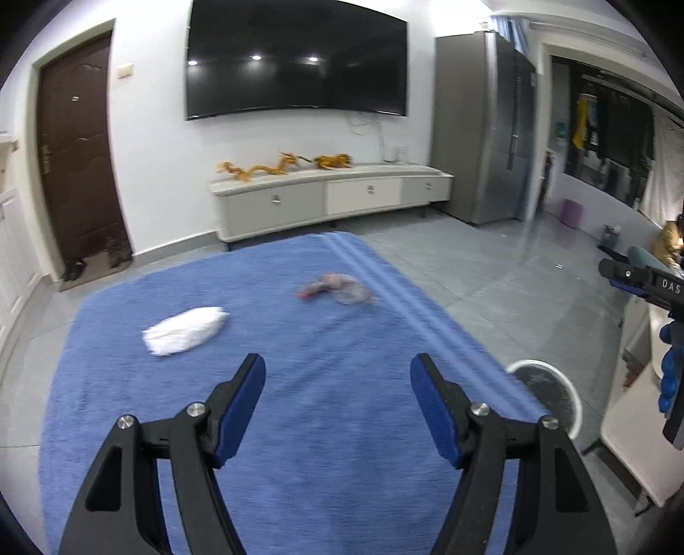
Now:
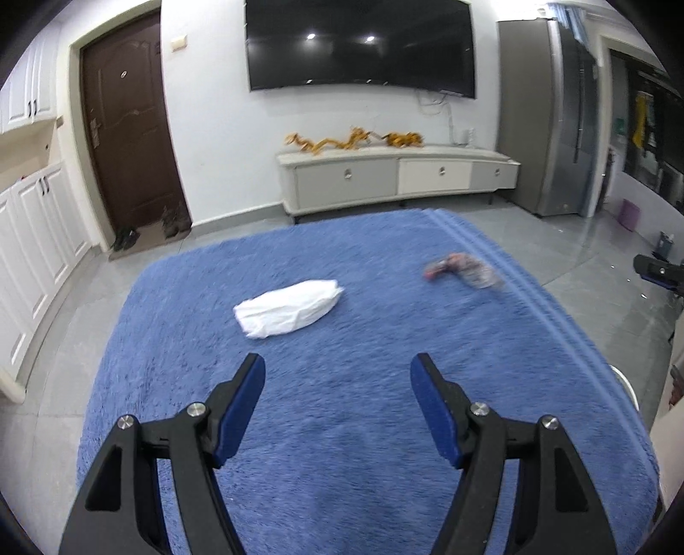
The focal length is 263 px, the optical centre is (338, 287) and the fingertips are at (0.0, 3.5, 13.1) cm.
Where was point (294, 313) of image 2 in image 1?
[185, 335]
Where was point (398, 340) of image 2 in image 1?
[266, 353]
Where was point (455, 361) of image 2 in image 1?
[313, 370]
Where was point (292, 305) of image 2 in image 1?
[183, 328]
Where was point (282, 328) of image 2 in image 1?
[178, 347]
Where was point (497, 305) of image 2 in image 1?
[368, 318]
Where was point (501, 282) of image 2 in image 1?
[373, 297]
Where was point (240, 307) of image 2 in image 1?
[145, 332]
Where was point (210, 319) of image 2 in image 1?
[130, 342]
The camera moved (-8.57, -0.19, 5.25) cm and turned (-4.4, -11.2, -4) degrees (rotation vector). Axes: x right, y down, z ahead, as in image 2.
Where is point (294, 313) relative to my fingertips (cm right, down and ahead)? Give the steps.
In image 1: (185, 335)
Lens distortion: too large to triangulate
Depth ≈ 25.4 cm
Right of the camera = (x - centre x) · depth / focal length = (294 - 338) · 25.4 / 263 = -4.2 cm
Down from the camera = (y - centre y) · depth / focal length = (313 - 287) · 25.4 / 263 = 2.5 cm
Offset = (right, down, depth) - fingertips = (-4.2, 2.5, 25.4) - (0.0, 3.5, 13.1) = (-4.2, -1.0, 12.3) cm
Would closing now pinch that exact spot? no
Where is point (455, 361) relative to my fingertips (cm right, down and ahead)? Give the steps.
In image 1: (313, 370)
Lens distortion: too large to triangulate
Depth ≈ 21.6 cm
Right of the camera ≈ 10.7 cm
Down from the camera ≈ 6.8 cm
Offset = (right, down, depth) - fingertips = (10.7, 6.8, 21.6) - (0.0, 3.5, 13.1) = (10.7, 3.3, 8.5) cm
Would closing now pinch that exact spot? no
